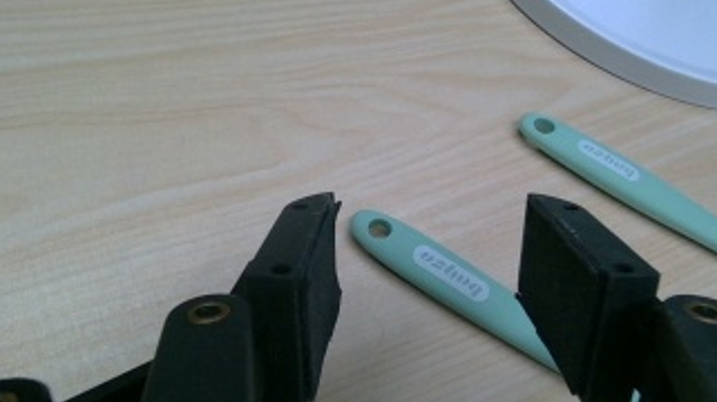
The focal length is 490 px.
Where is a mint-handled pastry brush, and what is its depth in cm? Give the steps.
Pixel: (434, 269)
Edge pixels: (447, 307), (473, 266)
Span in the image = √((473 - 447)² + (307 - 266)²) = 49 px
Real span ≈ 1.4 cm
Depth = focal length · real span / span in the image = 490 · 1.4 / 49 = 14.0 cm
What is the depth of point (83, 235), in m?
0.132
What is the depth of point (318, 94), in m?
0.174
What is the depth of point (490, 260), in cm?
15.2
